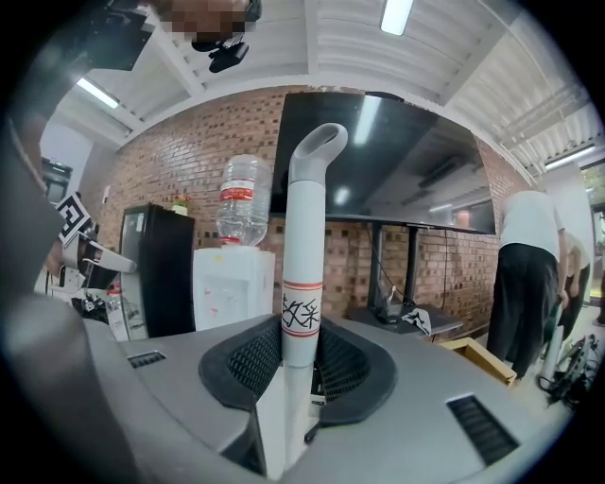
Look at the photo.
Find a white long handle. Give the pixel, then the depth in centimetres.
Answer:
(304,255), 8 centimeters
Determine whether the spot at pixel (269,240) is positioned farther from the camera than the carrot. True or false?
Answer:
I can't see the carrot here.
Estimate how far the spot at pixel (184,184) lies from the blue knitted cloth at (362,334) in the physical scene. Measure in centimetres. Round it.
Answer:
I'd need a view that shows the blue knitted cloth, and this one doesn't.
